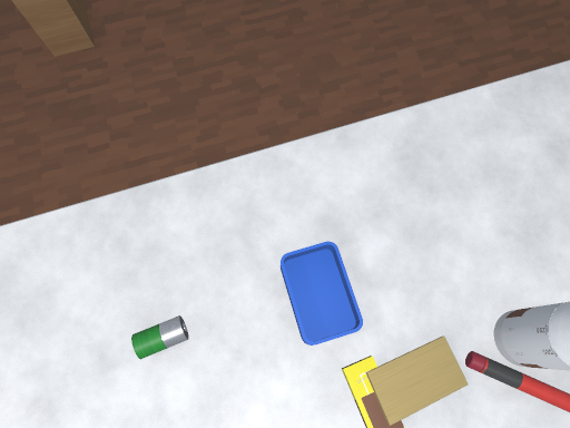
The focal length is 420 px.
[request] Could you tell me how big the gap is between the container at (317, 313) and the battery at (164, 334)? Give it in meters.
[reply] 0.111 m
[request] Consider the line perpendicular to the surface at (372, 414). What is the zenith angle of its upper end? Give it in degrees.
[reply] 0°
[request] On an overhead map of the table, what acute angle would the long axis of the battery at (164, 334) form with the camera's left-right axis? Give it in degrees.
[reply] 22°
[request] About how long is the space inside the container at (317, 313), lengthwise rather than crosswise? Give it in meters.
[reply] 0.090 m
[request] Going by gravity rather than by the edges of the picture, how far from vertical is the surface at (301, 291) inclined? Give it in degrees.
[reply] 90°
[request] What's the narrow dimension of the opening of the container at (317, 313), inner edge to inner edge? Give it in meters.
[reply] 0.057 m
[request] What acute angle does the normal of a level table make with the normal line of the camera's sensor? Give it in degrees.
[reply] 17°
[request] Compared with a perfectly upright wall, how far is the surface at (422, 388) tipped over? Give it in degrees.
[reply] 80°
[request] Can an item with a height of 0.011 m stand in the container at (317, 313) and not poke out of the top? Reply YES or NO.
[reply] YES
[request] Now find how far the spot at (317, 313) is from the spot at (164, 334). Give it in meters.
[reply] 0.158 m
